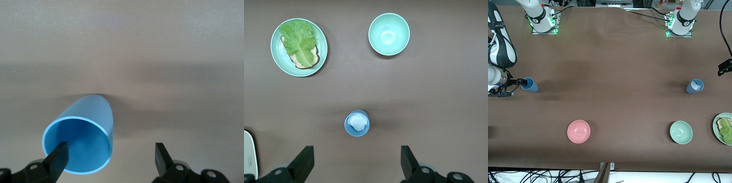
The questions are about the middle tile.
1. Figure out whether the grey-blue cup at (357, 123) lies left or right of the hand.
left
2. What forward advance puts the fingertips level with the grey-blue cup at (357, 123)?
About 33.1 centimetres.
